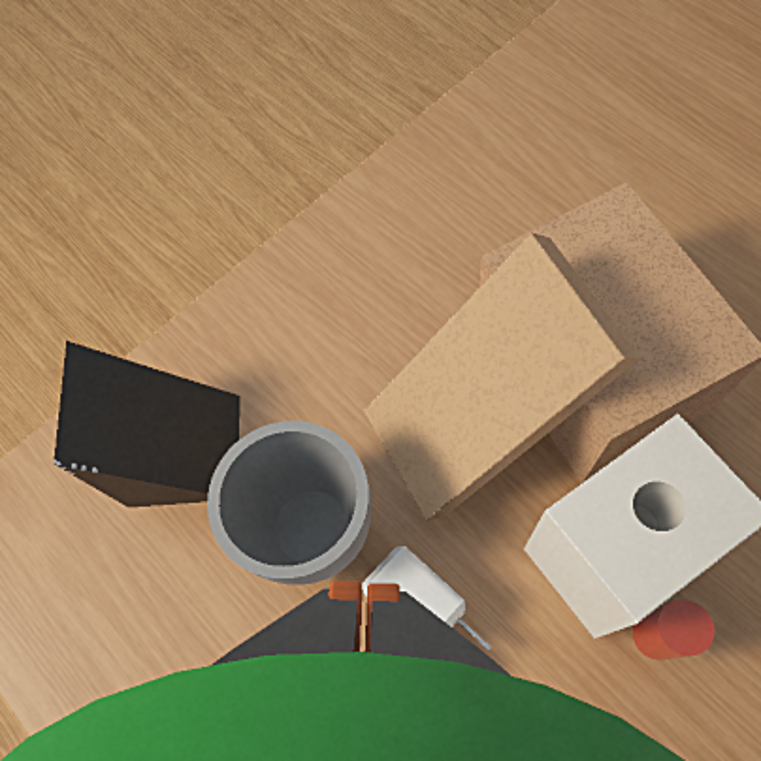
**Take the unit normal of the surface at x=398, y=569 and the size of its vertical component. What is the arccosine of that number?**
Around 1 degree

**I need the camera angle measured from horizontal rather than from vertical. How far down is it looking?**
Around 65 degrees

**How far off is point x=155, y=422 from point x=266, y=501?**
Around 63 mm

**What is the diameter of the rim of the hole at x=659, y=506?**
Around 19 mm

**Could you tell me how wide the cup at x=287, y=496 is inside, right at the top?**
Around 57 mm

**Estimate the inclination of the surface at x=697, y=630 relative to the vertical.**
Around 90 degrees

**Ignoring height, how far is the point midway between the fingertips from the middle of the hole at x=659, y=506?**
Around 106 mm

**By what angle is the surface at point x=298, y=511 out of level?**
Around 0 degrees

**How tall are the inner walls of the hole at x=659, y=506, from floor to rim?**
Around 36 mm

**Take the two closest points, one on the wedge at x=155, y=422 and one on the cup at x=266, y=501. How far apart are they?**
Around 17 mm

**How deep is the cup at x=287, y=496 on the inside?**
Around 56 mm

